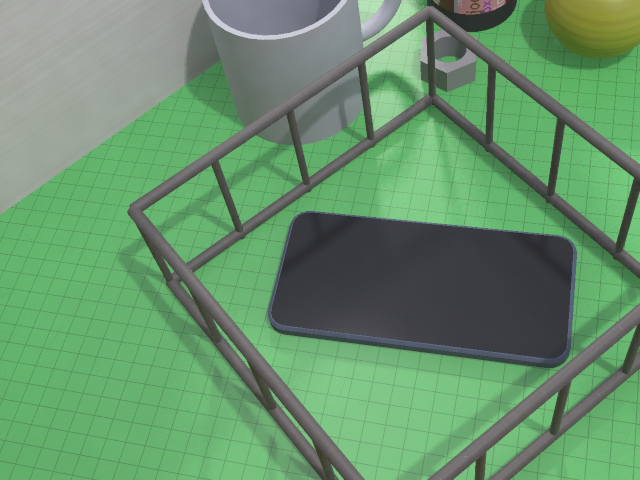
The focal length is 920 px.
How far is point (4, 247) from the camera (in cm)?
52.6
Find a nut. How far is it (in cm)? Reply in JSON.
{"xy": [450, 70], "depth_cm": 53.2}
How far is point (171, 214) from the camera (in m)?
0.524
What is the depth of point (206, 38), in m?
0.563
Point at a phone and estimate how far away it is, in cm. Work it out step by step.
Position in the image: (427, 288)
Edge pixels: (279, 267), (573, 304)
Span in the image = √((573 - 279)² + (304 - 267)²) = 296 px
Actual span ≈ 15.0 cm
Depth = focal length × actual span / span in the image = 920 × 15.0 / 296 = 46.6 cm
